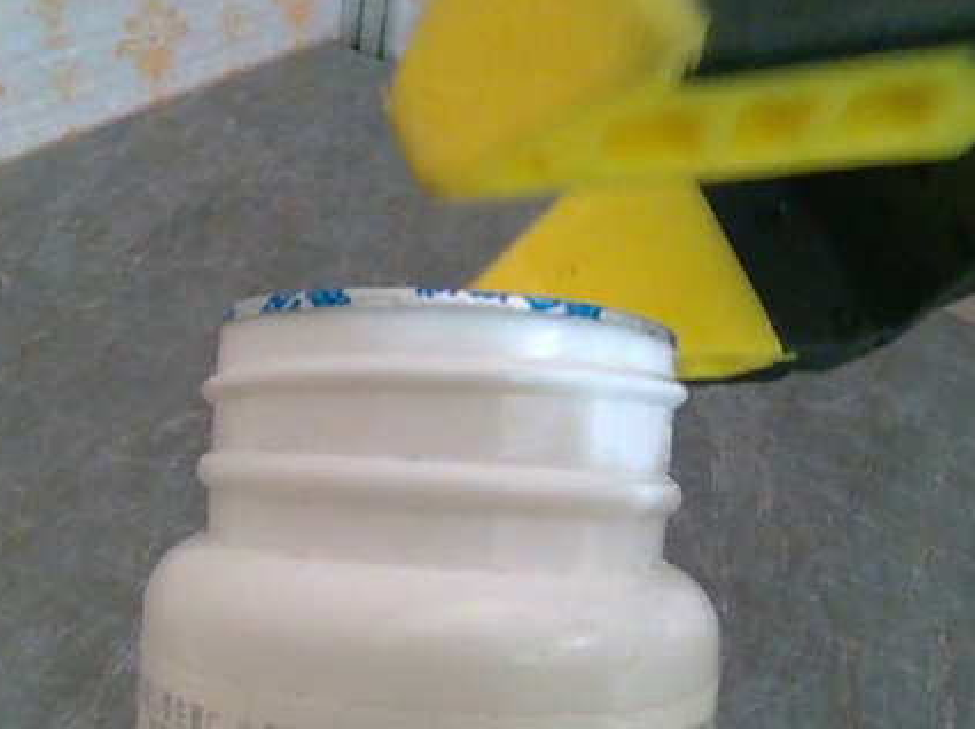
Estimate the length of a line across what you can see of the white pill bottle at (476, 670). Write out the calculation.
Real span ~ 4.2 cm
Edges: (141, 660), (716, 678)
Span in pixels = sqrt((716 - 141)**2 + (678 - 660)**2) = 575 px
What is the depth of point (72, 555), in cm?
33.3
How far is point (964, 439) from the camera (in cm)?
45.1
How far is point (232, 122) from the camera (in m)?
0.578
